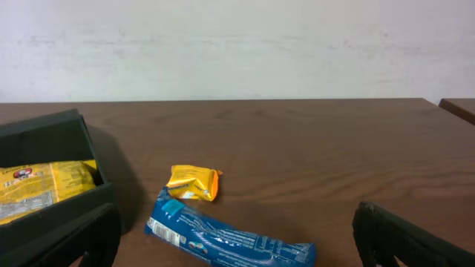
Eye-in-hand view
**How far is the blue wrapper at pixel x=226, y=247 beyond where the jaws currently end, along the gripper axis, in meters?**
0.088 meters

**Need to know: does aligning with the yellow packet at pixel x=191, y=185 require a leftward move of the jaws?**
yes

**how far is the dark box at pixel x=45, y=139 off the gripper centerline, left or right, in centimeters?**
27.0 centimeters to the left

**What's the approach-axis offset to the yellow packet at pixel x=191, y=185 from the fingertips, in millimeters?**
182 millimeters

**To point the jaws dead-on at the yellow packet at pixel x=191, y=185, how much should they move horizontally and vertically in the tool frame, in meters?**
0.057 meters to the left, 0.119 meters down

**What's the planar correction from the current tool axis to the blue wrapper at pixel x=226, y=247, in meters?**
0.009 meters to the left, 0.120 meters down

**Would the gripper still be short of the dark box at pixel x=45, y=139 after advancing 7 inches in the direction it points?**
yes

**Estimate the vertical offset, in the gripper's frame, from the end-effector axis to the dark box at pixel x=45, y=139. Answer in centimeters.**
7.8 centimeters down

